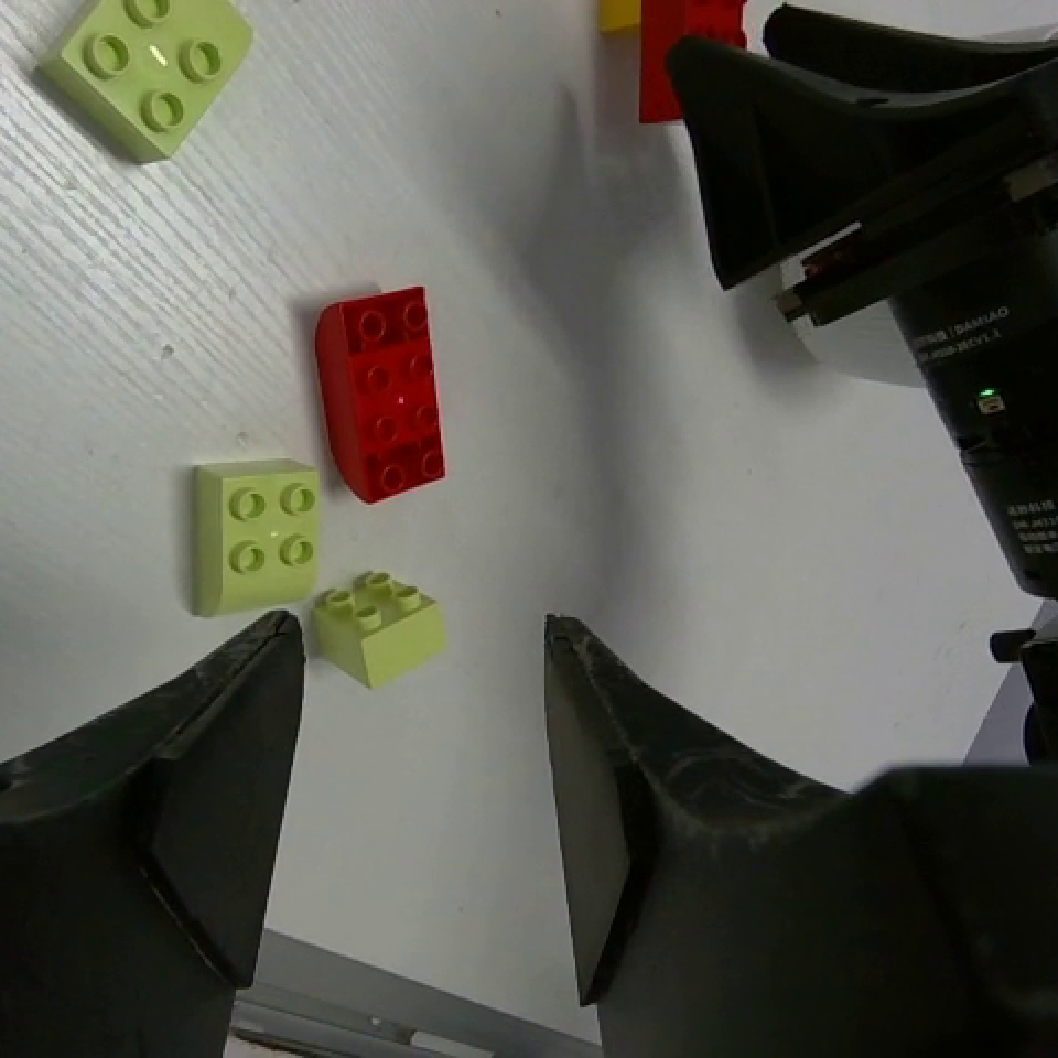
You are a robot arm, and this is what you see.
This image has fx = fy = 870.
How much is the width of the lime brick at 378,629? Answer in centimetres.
4.1 cm

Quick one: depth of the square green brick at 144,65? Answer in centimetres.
20.1 cm

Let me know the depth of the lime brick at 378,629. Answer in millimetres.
276 mm

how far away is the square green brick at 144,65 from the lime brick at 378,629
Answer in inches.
6.5 in

